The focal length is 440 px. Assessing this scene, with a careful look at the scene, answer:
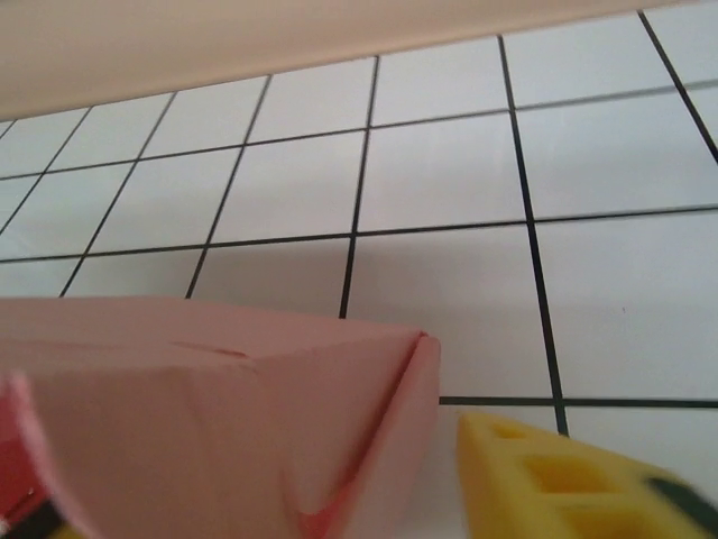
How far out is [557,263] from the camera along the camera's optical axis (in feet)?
0.73

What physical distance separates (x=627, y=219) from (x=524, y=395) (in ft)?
0.37

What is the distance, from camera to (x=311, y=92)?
36.8 cm

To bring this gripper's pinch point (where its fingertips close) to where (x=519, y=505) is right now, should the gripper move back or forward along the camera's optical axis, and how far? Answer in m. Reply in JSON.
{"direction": "back", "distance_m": 0.032}

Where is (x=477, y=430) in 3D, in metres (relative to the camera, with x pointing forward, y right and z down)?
(0.082, 0.022, 0.029)

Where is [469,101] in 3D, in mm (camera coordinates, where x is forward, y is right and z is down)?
(313, 79, -122)

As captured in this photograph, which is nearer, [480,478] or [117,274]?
[480,478]

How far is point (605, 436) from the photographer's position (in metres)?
0.17

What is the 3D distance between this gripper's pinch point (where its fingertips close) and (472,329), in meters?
0.13

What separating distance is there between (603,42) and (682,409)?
0.27 metres

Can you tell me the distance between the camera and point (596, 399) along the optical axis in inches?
7.17

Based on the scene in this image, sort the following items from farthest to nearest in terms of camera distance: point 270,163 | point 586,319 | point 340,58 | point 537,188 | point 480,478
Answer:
1. point 340,58
2. point 270,163
3. point 537,188
4. point 586,319
5. point 480,478

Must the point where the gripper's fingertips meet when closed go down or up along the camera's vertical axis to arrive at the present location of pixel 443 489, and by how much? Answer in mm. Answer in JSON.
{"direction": "down", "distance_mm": 51}

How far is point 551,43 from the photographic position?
330mm

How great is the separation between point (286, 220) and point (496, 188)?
13.1cm

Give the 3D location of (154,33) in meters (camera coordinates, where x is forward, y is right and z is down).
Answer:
(0.415, -0.193, -0.228)

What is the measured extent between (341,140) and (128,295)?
0.18 metres

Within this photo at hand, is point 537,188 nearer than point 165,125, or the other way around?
point 537,188

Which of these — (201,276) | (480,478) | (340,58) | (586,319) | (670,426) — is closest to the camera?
(480,478)

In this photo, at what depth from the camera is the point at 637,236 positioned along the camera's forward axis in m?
0.22

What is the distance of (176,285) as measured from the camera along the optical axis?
10.85 inches

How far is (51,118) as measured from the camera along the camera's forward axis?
45.7 cm

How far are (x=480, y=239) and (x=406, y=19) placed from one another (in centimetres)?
23.8

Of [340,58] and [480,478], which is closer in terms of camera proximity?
[480,478]

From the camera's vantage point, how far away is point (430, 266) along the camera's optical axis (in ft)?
0.79

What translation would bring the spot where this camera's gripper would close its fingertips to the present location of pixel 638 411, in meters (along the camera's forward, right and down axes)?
(0.083, 0.110, 0.021)

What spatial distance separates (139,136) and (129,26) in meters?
0.11
